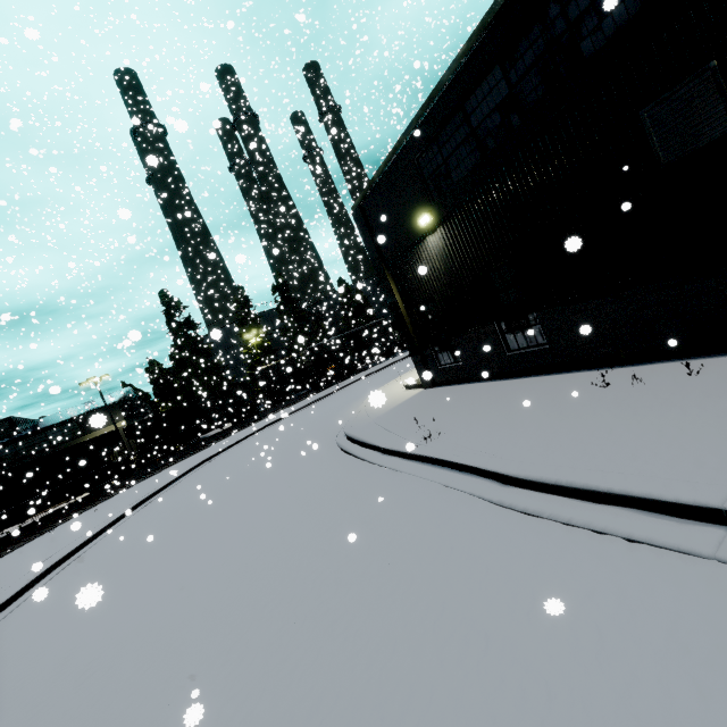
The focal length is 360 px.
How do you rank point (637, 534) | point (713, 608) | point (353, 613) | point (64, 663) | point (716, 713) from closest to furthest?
point (716, 713)
point (713, 608)
point (637, 534)
point (353, 613)
point (64, 663)

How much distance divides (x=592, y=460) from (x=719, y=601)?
2.13m

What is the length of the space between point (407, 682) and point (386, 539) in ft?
7.79

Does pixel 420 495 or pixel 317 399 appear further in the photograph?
pixel 317 399

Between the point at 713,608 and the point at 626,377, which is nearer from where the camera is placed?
the point at 713,608

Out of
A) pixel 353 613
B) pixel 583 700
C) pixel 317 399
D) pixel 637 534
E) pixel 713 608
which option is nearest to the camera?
pixel 583 700

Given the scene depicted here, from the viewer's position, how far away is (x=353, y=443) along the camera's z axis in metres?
11.7

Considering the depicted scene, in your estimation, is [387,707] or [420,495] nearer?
[387,707]

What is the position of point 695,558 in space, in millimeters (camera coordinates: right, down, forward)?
(2883, 1691, 3154)

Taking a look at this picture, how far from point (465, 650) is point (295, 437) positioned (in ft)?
50.7

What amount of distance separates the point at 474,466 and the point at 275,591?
3.63 metres

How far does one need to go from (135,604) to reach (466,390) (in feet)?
32.0

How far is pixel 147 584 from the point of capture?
24.9ft

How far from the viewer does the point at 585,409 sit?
21.3 ft

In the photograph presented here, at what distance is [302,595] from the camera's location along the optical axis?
4973 mm

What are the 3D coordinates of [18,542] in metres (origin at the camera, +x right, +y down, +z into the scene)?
(-19.22, 9.97, 20.27)

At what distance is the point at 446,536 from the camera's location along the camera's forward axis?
4.94m

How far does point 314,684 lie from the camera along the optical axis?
3.50 metres

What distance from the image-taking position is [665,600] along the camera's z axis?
115 inches

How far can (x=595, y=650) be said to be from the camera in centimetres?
276

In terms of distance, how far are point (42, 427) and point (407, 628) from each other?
46.7 metres

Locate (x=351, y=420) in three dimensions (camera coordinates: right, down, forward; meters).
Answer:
(-0.48, 2.30, 14.59)

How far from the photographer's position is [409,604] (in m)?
4.00
